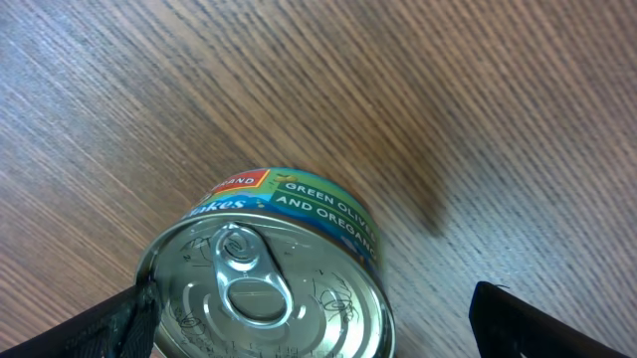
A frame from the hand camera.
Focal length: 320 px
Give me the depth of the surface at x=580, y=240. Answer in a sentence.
That's 10.6 cm.
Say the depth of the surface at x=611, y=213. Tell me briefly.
Roughly 10.1 cm.
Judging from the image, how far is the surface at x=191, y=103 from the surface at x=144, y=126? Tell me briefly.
Around 2.0 cm, point to point.
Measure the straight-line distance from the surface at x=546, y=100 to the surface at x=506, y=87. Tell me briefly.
Just about 1.2 cm.
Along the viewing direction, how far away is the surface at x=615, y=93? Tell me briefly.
About 8.8 cm.
